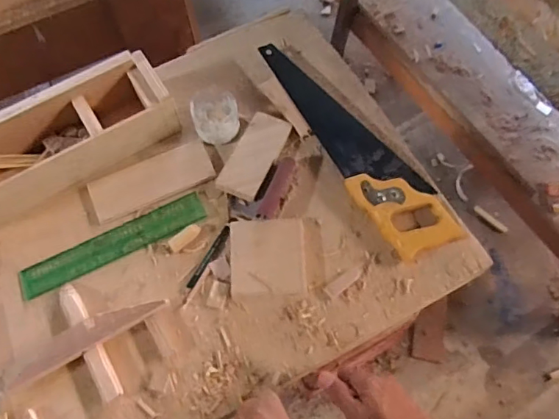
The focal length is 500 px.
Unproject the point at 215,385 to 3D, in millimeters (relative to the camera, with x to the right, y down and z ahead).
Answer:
(-75, 207, 586)

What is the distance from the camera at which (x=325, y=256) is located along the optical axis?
0.658m

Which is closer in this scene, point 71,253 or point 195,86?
point 71,253

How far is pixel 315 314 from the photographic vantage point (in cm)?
62.3

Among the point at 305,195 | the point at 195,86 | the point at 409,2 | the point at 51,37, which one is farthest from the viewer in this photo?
the point at 409,2

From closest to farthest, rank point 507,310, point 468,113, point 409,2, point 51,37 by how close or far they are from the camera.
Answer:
point 51,37
point 507,310
point 468,113
point 409,2

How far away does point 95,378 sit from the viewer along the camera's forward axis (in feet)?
1.885

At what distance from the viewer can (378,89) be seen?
5.794ft

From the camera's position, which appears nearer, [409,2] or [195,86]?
[195,86]

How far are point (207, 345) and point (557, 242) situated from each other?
1068mm

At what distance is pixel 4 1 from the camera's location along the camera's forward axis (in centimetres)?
88.3

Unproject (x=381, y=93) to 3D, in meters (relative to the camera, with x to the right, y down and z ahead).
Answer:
(0.361, -0.410, 1.764)

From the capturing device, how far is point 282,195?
0.693 metres

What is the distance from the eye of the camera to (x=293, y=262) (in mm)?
649

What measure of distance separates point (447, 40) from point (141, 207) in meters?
1.584

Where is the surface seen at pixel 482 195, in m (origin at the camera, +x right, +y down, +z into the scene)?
(0.643, -0.043, 1.579)

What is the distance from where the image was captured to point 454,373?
1.328 metres

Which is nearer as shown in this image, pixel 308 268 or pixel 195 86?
pixel 308 268

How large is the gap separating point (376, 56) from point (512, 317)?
936 mm

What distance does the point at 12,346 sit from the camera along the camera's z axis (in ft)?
1.977

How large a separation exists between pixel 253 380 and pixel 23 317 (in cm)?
29.8

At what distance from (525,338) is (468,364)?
198mm

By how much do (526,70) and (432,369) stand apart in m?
0.786
